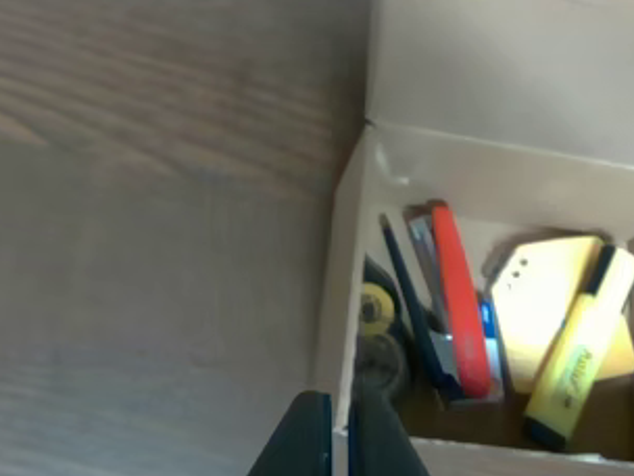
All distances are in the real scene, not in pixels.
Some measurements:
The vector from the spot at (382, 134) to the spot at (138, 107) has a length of 0.160 m.
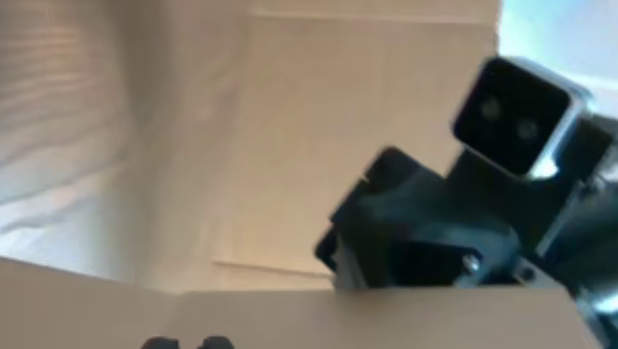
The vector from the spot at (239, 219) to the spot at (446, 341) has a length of 0.808 m.
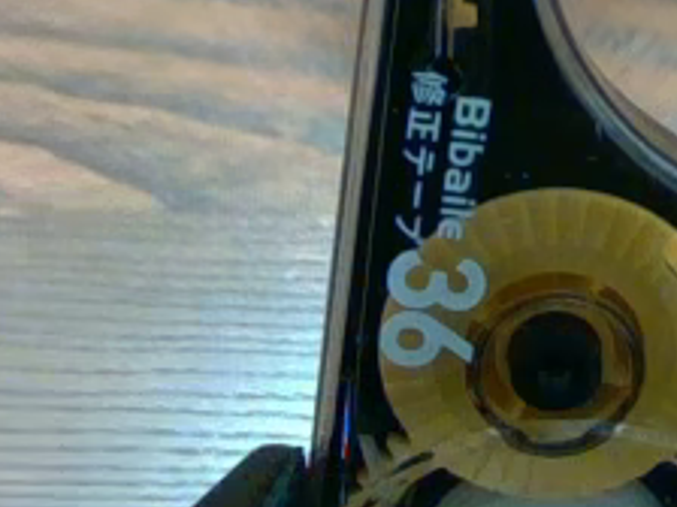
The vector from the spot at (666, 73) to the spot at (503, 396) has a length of 0.137 m.
